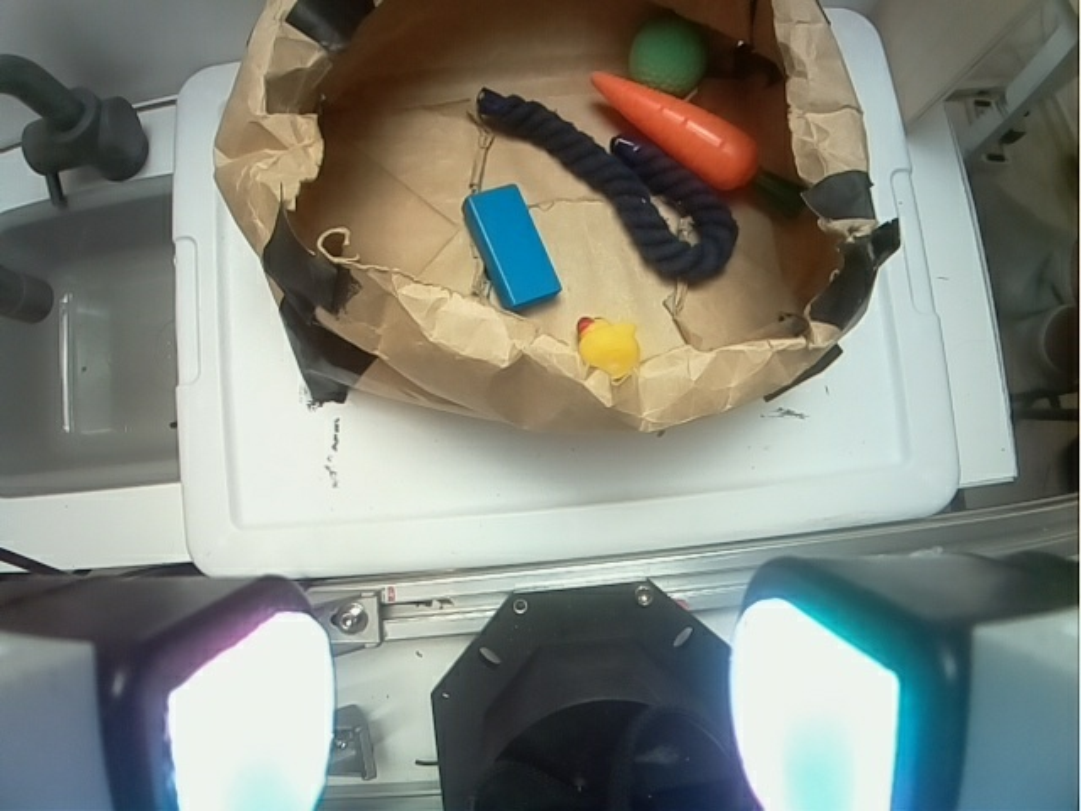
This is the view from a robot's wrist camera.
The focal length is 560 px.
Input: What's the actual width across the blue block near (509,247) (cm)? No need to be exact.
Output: 3 cm
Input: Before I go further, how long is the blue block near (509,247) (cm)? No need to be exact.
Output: 7 cm
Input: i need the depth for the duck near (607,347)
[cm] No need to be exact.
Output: 28 cm
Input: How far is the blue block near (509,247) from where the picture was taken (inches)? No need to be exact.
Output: 11 in
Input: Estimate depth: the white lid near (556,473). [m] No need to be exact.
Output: 0.30 m
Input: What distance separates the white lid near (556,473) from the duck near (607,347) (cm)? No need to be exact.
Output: 7 cm
